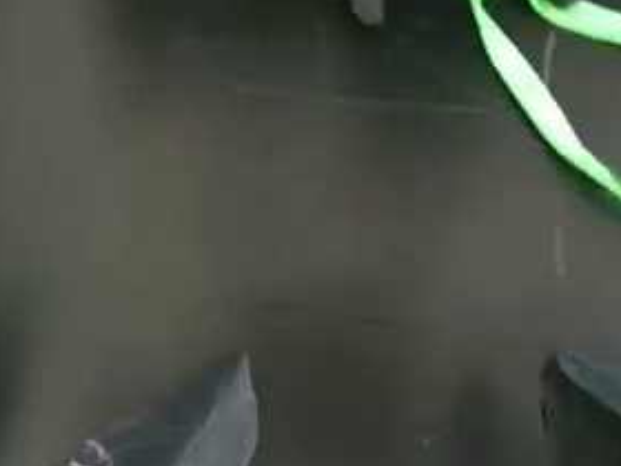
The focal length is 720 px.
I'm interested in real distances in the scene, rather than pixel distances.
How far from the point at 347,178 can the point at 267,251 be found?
0.02 meters

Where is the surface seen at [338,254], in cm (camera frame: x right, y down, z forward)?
(0.6, 0.4, 14.4)

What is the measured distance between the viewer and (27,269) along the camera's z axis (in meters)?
0.15

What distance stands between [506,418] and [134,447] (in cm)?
8.6

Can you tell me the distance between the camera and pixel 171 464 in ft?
0.23

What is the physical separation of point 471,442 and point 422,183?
0.05 meters

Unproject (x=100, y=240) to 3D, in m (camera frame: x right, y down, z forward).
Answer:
(-0.042, 0.002, 0.147)

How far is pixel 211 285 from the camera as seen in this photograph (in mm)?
144

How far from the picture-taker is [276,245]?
0.14 m

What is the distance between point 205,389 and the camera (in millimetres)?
89

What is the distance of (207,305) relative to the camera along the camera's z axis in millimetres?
144

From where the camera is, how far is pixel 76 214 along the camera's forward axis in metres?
0.15

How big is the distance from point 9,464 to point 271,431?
0.169 ft

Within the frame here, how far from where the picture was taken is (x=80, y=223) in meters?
0.15

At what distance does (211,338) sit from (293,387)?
1.9cm

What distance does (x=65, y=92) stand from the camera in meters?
0.15

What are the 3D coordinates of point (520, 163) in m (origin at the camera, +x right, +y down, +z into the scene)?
(0.043, -0.014, 0.146)
